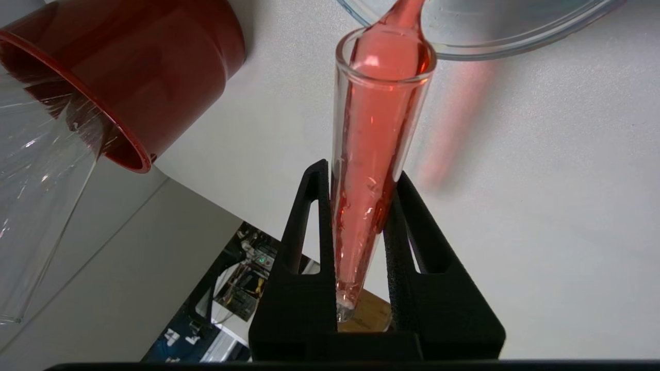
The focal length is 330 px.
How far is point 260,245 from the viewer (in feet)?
9.29

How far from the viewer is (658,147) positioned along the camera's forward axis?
4.97 inches

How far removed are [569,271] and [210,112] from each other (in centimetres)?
28.9

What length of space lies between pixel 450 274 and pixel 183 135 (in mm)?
342

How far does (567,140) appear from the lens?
0.14m

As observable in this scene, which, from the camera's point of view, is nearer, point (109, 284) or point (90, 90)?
point (90, 90)

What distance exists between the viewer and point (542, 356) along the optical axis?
0.32 meters

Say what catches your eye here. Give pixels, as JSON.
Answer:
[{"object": "container", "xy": [489, 49]}, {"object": "tube", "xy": [378, 117]}]

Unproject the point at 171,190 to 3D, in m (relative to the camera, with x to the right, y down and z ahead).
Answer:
(-0.266, 0.013, 0.570)

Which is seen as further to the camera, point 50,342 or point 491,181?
point 50,342

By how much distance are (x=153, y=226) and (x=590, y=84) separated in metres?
0.60

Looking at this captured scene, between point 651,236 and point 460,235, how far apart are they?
0.326ft

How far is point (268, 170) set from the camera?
31.4 cm

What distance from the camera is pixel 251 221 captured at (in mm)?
459

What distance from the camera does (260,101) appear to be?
0.24m

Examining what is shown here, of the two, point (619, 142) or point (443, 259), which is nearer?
point (443, 259)

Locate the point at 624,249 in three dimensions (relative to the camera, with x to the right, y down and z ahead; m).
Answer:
(0.154, 0.034, 0.170)

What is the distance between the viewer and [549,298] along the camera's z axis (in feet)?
0.78
